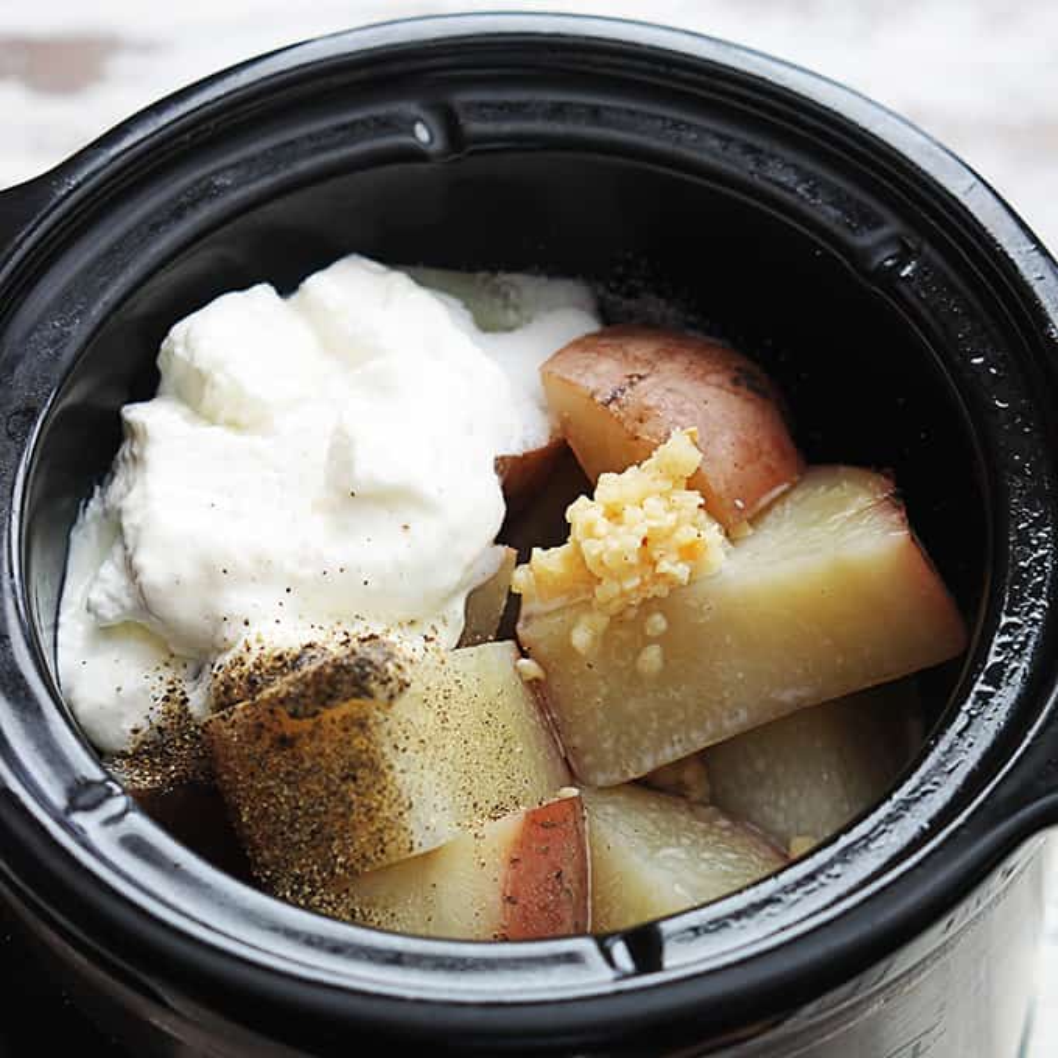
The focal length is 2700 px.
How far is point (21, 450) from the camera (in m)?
0.366
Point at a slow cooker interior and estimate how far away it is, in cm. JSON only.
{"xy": [634, 276], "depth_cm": 41.7}
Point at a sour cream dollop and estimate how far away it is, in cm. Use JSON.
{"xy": [305, 476], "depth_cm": 37.2}
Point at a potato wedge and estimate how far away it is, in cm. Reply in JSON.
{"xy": [752, 632], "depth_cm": 35.8}
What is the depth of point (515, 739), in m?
0.359
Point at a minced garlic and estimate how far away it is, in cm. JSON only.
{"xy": [630, 545], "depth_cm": 35.4}
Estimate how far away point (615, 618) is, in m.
0.361
